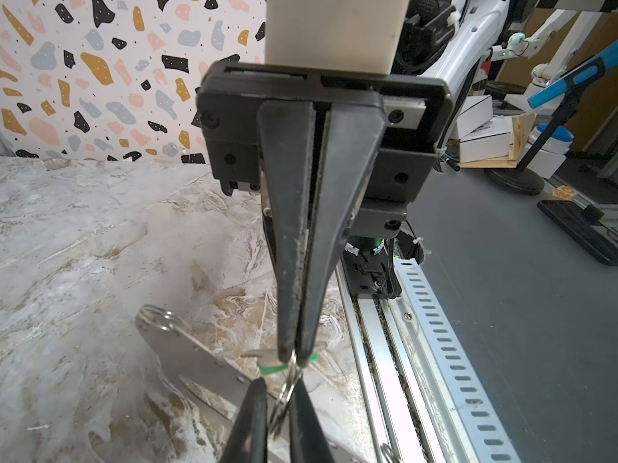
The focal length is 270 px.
Input: Is the aluminium rail at [378, 323] further left than the gripper is?
Output: No.
Input: Would the gripper still be short of the aluminium rail at [378, 323] after advancing 9 cm in the direction it points?
Output: Yes.
